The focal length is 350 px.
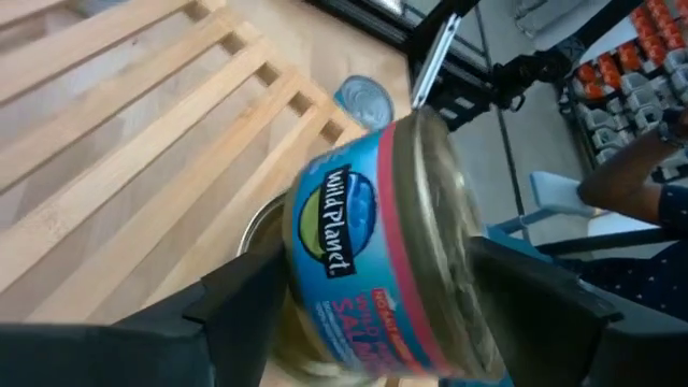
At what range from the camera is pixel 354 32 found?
1.891 feet

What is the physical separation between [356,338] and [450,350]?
2.5cm

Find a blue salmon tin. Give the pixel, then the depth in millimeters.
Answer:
(375, 253), 86 millimeters

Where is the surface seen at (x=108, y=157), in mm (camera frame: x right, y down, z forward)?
(-107, -18, 155)

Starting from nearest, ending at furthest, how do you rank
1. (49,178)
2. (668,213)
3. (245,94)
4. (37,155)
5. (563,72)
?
1. (37,155)
2. (49,178)
3. (245,94)
4. (563,72)
5. (668,213)

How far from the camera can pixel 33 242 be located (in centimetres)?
13.1

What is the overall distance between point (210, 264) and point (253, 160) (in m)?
0.232

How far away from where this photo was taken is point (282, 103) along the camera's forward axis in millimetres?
219

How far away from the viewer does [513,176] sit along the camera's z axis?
2.281 meters

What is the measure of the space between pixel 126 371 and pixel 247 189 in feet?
0.486

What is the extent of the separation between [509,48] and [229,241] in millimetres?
3486

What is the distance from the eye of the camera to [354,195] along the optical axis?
92 millimetres

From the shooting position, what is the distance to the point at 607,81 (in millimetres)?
3217

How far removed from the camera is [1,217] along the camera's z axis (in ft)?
0.830

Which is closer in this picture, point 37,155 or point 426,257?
point 426,257

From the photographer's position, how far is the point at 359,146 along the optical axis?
101mm

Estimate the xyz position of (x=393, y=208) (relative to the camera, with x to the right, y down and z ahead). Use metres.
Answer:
(0.011, 0.003, 0.085)

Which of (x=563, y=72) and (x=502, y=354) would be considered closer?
(x=502, y=354)
